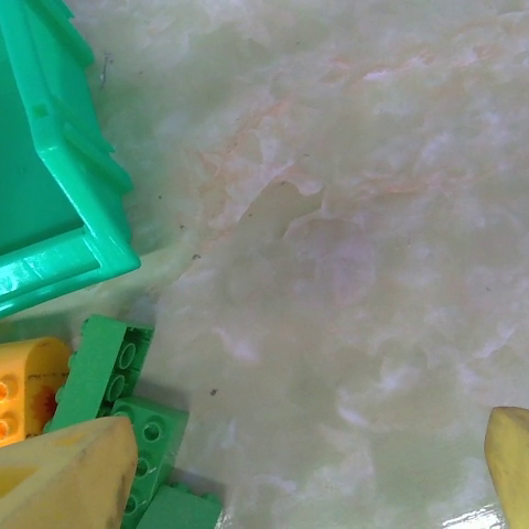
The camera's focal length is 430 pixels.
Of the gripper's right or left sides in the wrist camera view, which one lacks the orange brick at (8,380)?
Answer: right
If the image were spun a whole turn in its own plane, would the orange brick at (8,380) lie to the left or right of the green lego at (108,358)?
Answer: left
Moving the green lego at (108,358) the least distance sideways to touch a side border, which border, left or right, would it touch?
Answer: left
